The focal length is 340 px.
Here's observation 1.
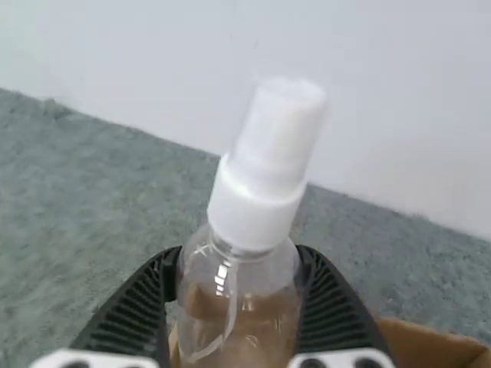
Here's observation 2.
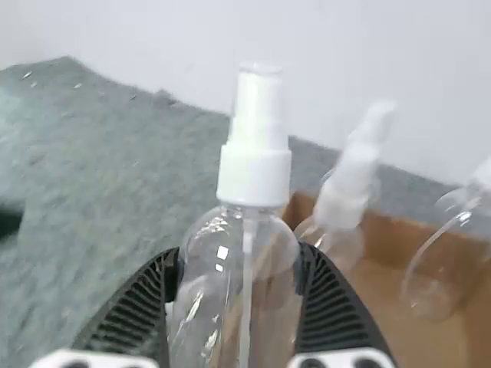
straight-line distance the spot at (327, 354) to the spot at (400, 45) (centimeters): 39
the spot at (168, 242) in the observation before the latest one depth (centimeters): 30
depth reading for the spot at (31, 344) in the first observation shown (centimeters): 23
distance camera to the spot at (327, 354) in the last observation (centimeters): 8
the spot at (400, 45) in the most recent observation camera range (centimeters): 38
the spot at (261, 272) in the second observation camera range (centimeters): 11
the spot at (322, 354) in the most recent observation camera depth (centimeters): 8
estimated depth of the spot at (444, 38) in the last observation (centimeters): 36
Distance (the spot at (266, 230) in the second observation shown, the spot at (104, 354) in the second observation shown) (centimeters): 5
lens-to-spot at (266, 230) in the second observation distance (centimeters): 11
